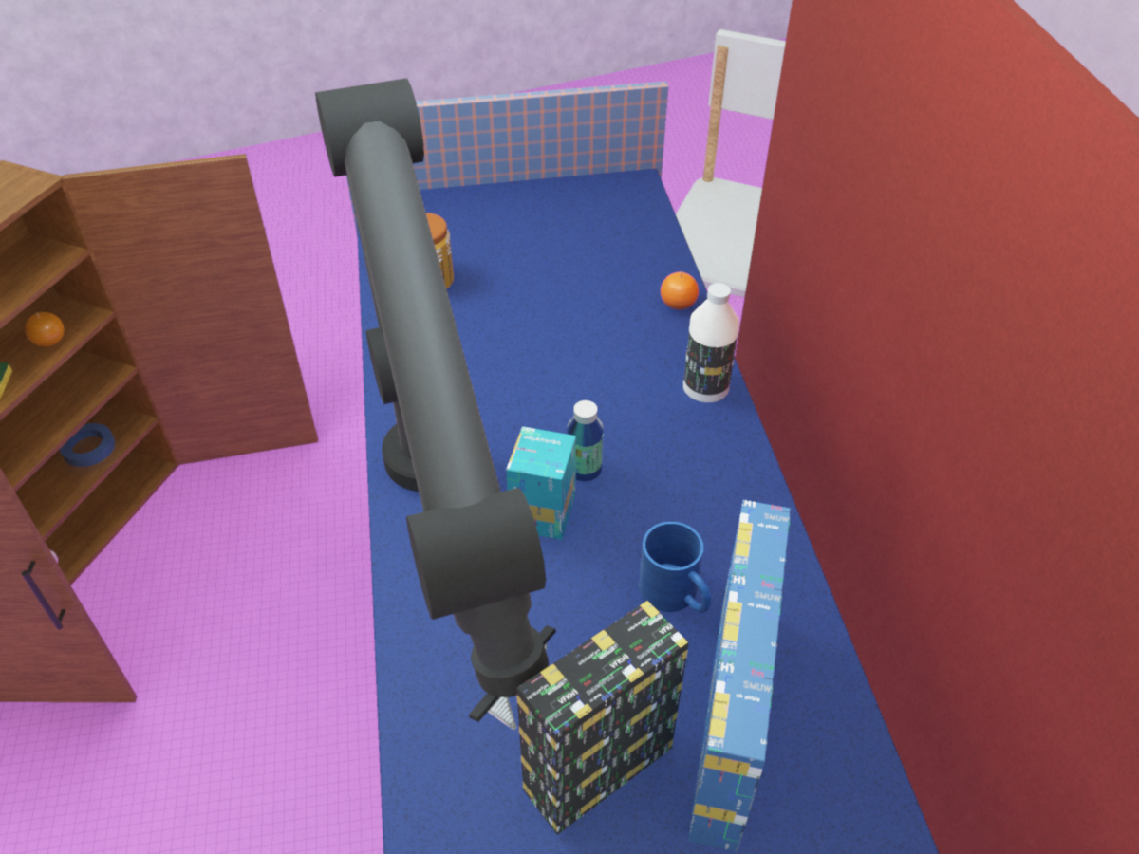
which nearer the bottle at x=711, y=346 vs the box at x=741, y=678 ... the box
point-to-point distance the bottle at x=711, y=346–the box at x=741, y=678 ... 58 centimeters
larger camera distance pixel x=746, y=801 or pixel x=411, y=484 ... pixel x=411, y=484
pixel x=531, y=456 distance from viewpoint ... 128 centimeters
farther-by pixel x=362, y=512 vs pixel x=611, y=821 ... 140 centimeters
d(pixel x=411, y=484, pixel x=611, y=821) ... 52 centimeters
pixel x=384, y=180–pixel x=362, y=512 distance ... 150 centimeters
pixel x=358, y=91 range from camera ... 114 centimeters
